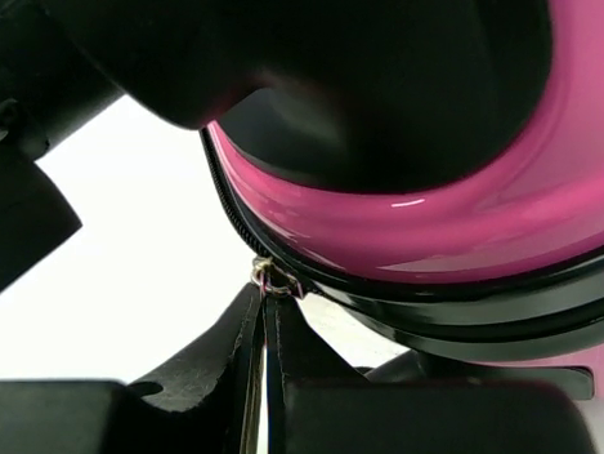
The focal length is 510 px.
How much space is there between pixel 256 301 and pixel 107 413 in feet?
0.309

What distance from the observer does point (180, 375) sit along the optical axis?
0.079 metres

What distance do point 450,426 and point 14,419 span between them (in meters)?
0.026

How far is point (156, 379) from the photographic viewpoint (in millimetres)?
78

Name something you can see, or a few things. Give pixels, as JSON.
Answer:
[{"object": "luggage", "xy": [411, 191]}]

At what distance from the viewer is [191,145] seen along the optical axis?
448 mm

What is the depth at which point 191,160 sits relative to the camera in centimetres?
43.5

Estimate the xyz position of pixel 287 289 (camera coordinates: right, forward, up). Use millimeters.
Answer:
(-4, 136, -17)

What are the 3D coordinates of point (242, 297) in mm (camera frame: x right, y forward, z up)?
(-15, 128, -18)

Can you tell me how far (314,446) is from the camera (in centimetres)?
2.9

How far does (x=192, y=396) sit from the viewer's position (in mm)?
68

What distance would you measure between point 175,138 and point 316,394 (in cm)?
46.4

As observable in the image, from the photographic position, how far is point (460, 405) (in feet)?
0.101

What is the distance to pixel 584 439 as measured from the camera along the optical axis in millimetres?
30
